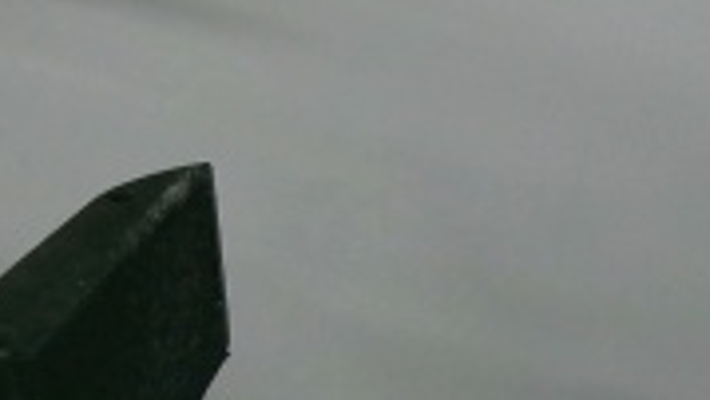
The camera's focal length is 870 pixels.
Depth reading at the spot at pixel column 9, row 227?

14.9 cm.

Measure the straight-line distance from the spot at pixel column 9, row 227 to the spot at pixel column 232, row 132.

3.8 cm.

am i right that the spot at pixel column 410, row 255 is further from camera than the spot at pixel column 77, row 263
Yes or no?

Yes.

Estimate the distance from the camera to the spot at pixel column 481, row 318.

13.8 cm.

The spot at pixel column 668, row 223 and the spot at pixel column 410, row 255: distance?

4.6 cm.

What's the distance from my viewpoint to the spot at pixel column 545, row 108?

16.1 cm.

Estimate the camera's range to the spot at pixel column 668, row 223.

14.7 cm.

